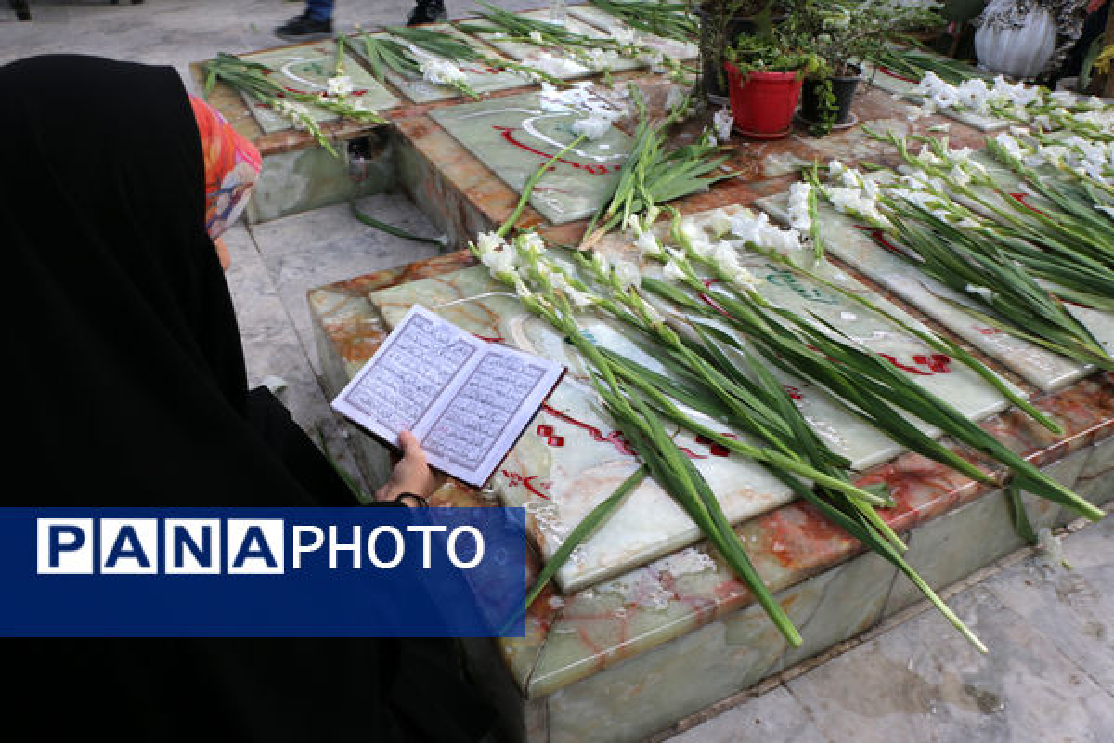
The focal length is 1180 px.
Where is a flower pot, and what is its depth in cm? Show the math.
Position in the image: (764, 103)
Endpoints: (725, 65), (790, 127)
Span in the image = sqrt((790 - 725)^2 + (127 - 65)^2) = 90 px
Actual span ≈ 19.7 cm
Distance = focal length * actual span / span in the image = 1180 * 19.7 / 90 = 258.3 cm
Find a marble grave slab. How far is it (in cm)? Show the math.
Position in the image: (604, 459)
Endpoints: (392, 325), (1005, 404)
Span in the image = sqrt((1005 - 392)^2 + (404 - 325)^2) = 618 px
Actual span ≈ 92.6 cm
Distance = focal length * actual span / span in the image = 1180 * 92.6 / 618 = 176.8 cm
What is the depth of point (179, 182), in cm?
145.6
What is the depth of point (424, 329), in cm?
183.7
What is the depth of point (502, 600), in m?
1.588
